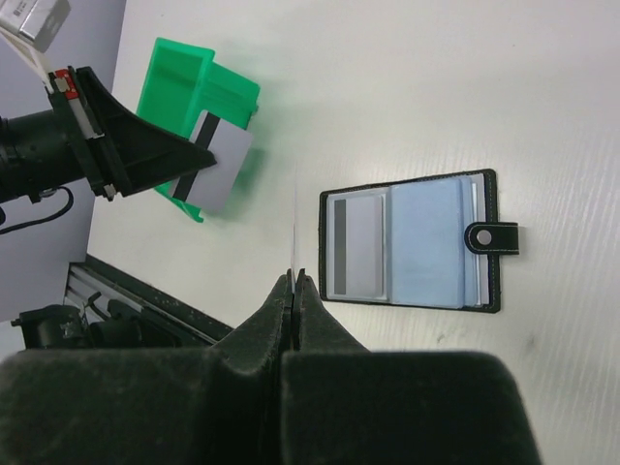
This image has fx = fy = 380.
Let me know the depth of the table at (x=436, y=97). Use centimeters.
30.7 cm
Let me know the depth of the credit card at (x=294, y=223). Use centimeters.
38.8 cm
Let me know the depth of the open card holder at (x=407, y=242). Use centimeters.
29.9 cm
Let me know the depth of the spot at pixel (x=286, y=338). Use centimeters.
8.8 cm
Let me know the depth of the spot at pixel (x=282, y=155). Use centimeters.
40.7 cm
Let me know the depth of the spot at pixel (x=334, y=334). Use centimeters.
8.8 cm
